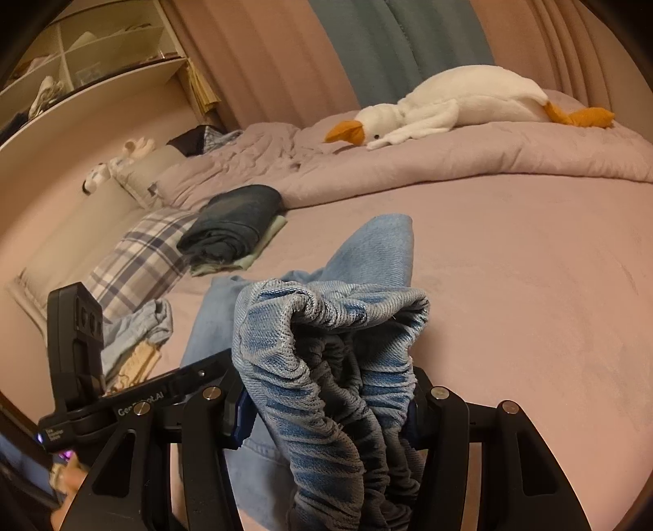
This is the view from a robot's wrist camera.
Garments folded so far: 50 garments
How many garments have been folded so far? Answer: 50 garments have been folded so far.
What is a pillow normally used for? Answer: It is used to support the head while resting or sleeping.
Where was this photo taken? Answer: It was taken in a bedroom, over a bed with pink bedding.
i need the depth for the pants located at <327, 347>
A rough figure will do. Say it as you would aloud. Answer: Nine centimetres.
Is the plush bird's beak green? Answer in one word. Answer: Orange.
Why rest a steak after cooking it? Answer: To help it keep its juices.
